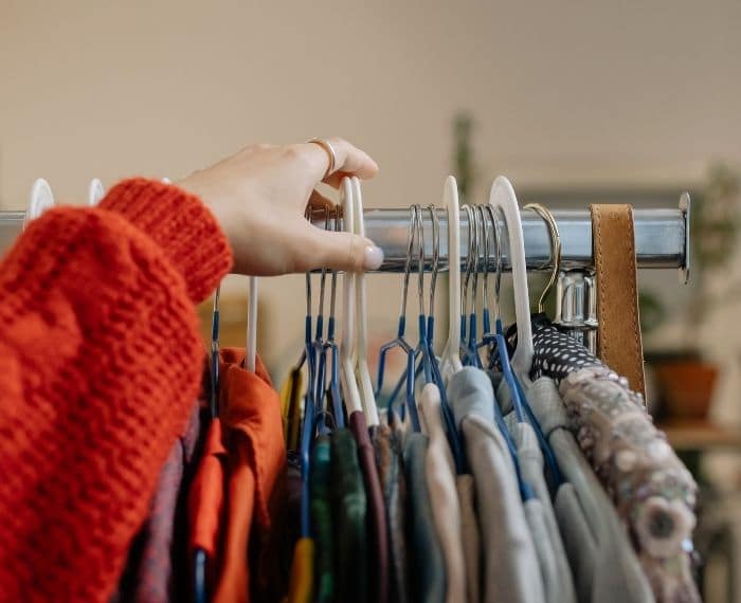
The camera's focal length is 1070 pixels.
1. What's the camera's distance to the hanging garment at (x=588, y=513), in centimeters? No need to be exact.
63 centimeters
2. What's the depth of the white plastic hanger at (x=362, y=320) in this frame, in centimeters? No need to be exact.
75 centimeters
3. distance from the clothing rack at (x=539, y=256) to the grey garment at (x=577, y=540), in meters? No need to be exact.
0.22 meters
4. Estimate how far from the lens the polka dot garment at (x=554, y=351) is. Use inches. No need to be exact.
29 inches
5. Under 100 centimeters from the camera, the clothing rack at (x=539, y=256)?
yes
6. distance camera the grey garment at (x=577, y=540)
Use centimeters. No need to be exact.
63 centimeters
